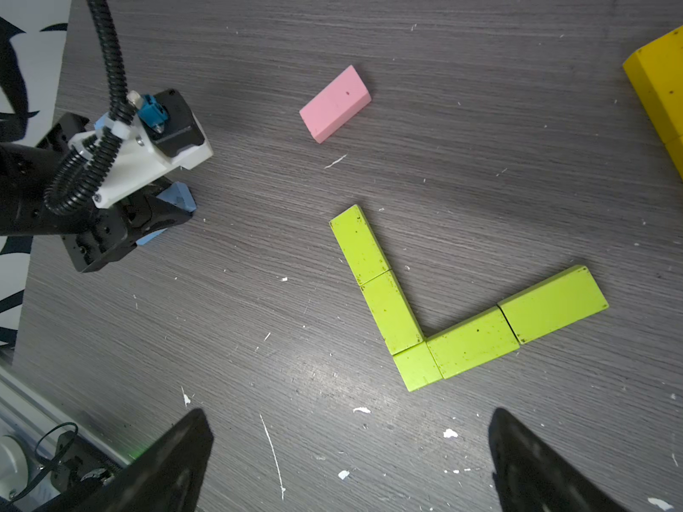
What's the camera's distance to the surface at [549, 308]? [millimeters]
About 195 mm.

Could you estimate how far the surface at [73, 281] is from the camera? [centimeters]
About 41 cm.

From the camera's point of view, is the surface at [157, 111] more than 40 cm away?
No.

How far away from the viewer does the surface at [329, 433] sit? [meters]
About 0.27 m.

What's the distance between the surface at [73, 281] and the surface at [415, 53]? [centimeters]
About 50 cm.

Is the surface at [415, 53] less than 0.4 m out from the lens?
Yes.

